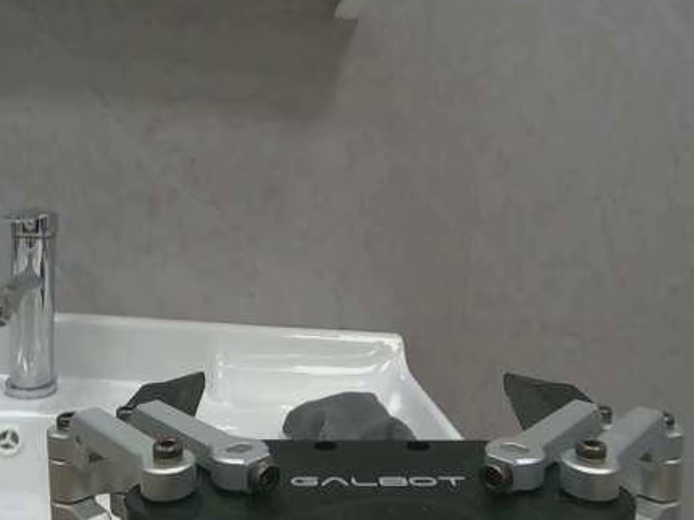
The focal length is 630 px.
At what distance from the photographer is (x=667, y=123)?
780mm

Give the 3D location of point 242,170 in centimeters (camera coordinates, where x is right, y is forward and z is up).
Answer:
(-11.8, 70.4, 10.1)

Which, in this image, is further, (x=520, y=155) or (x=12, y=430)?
(x=520, y=155)

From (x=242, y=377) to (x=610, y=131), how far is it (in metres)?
0.524

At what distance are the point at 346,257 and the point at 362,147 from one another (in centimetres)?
12.8

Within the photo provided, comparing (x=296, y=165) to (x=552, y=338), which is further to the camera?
(x=552, y=338)

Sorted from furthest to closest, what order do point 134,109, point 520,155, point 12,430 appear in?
point 520,155 → point 134,109 → point 12,430

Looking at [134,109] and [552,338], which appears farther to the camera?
[552,338]

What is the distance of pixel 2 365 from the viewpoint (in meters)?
0.658

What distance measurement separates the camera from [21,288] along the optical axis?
0.568 meters

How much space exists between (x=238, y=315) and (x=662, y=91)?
1.905 feet

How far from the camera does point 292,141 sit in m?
0.709

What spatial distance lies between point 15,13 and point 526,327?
681 millimetres

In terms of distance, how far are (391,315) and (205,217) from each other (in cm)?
24.6

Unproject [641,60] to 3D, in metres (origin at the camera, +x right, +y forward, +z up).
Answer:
(0.355, 0.764, 0.242)

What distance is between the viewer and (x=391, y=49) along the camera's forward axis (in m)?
0.712

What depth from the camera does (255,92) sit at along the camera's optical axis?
2.277ft

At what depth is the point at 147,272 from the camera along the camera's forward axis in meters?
0.702

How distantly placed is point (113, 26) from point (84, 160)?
148mm

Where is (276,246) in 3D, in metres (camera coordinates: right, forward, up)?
(-0.082, 0.722, 0.016)

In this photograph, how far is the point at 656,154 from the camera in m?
0.783

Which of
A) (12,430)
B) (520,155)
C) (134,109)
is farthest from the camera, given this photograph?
(520,155)

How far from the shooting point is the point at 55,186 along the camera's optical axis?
672mm
